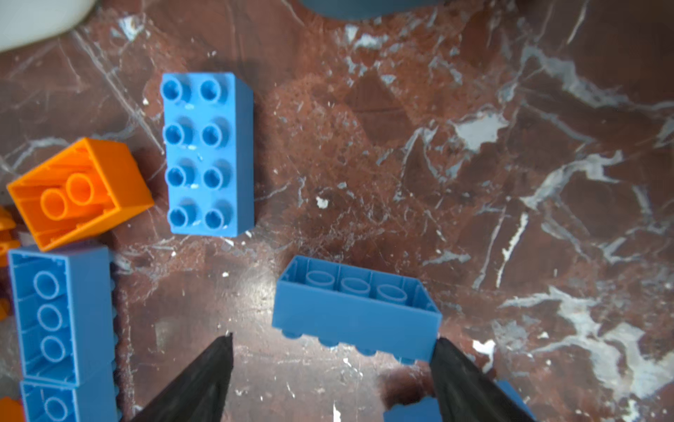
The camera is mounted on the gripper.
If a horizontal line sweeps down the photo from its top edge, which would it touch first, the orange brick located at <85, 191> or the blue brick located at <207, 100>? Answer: the blue brick
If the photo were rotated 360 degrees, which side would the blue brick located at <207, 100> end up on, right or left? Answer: left
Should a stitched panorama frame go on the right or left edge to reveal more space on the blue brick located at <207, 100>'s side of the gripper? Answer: left
